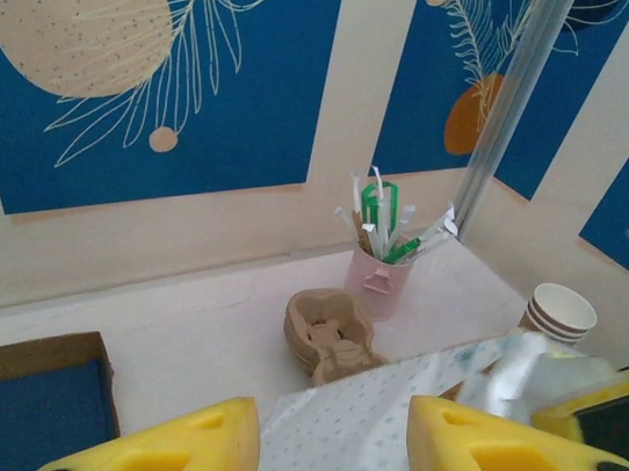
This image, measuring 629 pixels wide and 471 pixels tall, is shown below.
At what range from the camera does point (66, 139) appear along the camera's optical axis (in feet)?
1.784

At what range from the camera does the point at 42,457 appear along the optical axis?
0.452 m

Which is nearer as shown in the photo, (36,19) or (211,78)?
(36,19)

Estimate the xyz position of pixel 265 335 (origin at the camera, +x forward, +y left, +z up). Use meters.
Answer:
(0.641, 0.069, -0.141)

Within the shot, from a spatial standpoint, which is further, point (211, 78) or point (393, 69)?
point (393, 69)

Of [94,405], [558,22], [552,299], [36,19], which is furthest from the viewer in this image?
[558,22]

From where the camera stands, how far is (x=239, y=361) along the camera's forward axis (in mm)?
598

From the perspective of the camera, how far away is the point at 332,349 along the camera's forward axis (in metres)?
0.544

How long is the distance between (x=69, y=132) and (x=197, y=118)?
0.153 meters

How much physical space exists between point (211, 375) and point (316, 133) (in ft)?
1.259

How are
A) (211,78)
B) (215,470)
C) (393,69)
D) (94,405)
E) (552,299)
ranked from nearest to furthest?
(215,470) < (94,405) < (211,78) < (552,299) < (393,69)

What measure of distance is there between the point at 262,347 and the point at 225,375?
6.8cm

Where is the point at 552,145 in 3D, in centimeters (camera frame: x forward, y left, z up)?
(81.0, -42.8, 16.2)

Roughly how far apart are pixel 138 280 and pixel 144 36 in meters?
0.359

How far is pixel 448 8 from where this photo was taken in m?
0.689

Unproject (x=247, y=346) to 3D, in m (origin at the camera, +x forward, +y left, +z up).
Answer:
(0.622, 0.091, -0.152)

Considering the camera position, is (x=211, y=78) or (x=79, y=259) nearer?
(x=211, y=78)

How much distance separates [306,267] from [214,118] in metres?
0.295

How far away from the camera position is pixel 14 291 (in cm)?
62.2

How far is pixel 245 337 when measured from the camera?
0.635m

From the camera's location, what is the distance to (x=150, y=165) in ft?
2.005

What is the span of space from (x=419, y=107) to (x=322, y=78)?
207 millimetres

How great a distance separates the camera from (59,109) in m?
0.521
